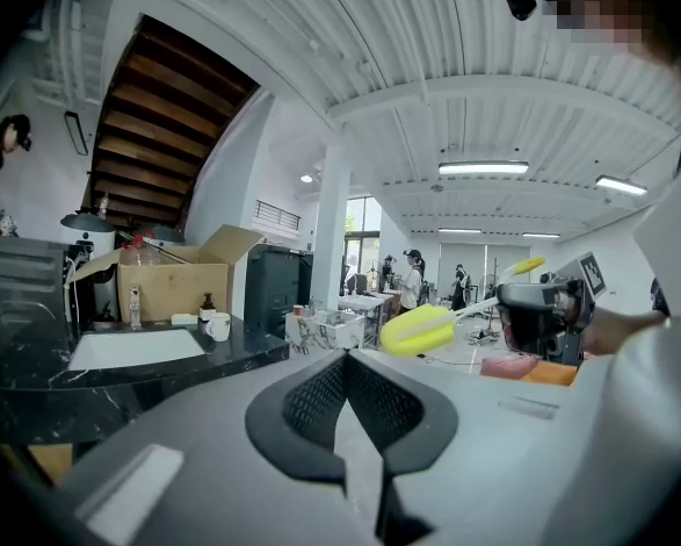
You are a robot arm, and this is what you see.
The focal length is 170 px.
Input: Identify whichever of the spot at pixel (384, 234) and the spot at pixel (350, 304) lies farther from the camera.
Output: Of the spot at pixel (384, 234) and the spot at pixel (350, 304), the one with the larger depth is the spot at pixel (384, 234).
Input: quick check: the spot at pixel (463, 263) or the spot at pixel (240, 119) closer to cam?
Output: Comparing the spot at pixel (463, 263) and the spot at pixel (240, 119), the smaller distance from the camera belongs to the spot at pixel (240, 119).
Input: What's the camera depth reading for the spot at pixel (472, 266)? Round it.
Output: The distance between the lens and the spot at pixel (472, 266) is 4.2m.
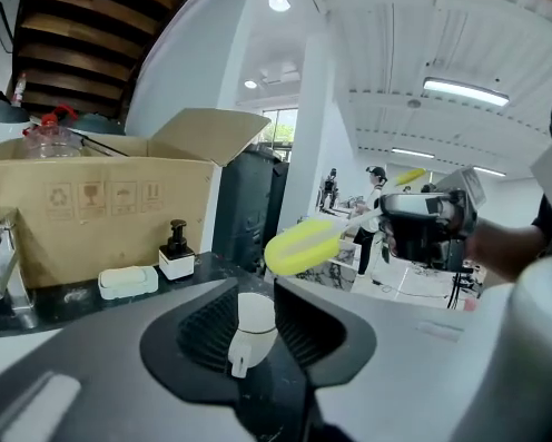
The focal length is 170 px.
Input: Identify whichever of the spot at pixel (242, 146) and the spot at pixel (257, 213) lies farther from the camera.
Output: Of the spot at pixel (242, 146) and the spot at pixel (257, 213), the one with the larger depth is the spot at pixel (257, 213).
Input: quick check: the spot at pixel (134, 91) or the spot at pixel (160, 251) closer to cam?
Output: Comparing the spot at pixel (134, 91) and the spot at pixel (160, 251), the smaller distance from the camera belongs to the spot at pixel (160, 251).
Input: What's the camera depth reading for the spot at pixel (148, 99)? Round it.
Output: The distance between the lens and the spot at pixel (148, 99) is 1.0m.
